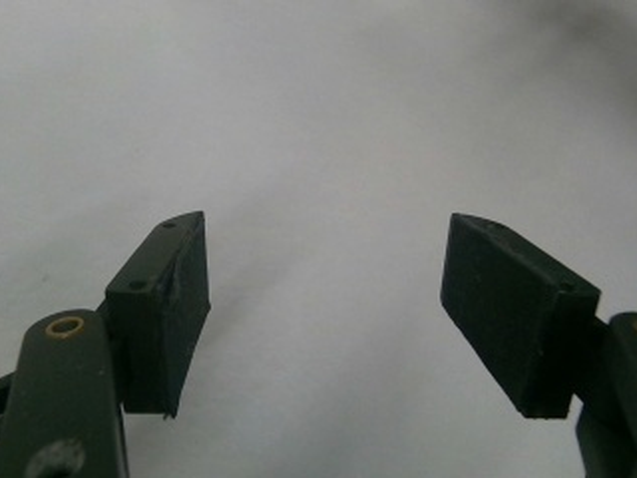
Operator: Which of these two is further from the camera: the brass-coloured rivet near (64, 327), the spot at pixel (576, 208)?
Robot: The spot at pixel (576, 208), I'd say.
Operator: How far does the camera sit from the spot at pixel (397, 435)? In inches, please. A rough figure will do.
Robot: Estimated at 6 in.
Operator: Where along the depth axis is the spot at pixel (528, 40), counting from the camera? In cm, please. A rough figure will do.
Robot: 27 cm, roughly.
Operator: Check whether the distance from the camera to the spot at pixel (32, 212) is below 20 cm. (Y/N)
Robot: Y
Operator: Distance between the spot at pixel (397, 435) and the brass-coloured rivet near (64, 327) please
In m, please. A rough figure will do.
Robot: It comes to 0.12 m.
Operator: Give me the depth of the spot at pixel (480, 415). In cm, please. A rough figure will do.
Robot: 17 cm or so.
